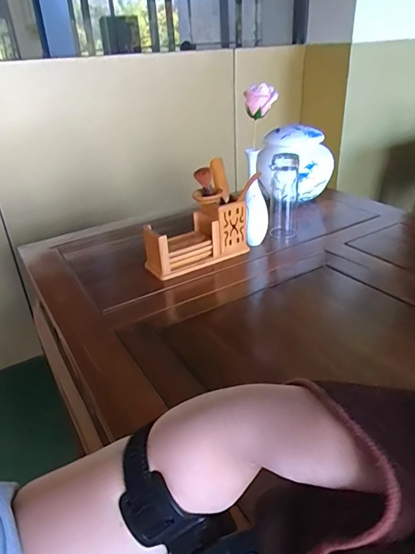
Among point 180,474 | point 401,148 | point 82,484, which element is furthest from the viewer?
point 401,148

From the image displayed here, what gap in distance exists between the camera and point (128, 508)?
0.798ft

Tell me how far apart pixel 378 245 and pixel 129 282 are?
0.510 m

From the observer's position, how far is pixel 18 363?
5.953ft

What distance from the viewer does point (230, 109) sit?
6.266ft

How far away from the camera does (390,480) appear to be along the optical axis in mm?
172

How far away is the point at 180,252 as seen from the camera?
0.741 meters

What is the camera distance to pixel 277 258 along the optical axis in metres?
0.826

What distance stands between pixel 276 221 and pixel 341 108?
141.8 cm

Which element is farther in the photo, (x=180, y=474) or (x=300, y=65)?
(x=300, y=65)

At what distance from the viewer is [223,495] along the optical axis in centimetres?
24.9

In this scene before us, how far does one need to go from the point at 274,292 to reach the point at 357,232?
247 mm

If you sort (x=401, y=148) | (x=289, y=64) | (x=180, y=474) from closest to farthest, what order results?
(x=180, y=474)
(x=289, y=64)
(x=401, y=148)

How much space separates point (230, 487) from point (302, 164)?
0.819 m

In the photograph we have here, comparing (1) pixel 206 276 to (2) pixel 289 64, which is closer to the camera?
(1) pixel 206 276

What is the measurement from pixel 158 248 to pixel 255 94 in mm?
304

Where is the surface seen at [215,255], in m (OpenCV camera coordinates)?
(0.016, -0.040, 0.773)

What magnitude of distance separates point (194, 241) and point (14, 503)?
1.747ft

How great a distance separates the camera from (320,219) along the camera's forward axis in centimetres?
104.4

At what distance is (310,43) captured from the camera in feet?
6.519

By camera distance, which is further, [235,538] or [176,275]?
[176,275]

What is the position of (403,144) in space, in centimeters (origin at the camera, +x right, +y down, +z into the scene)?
(108.2, -72.9, 224.1)

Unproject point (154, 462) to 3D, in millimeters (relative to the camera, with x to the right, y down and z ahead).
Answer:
(-32, 112, 246)
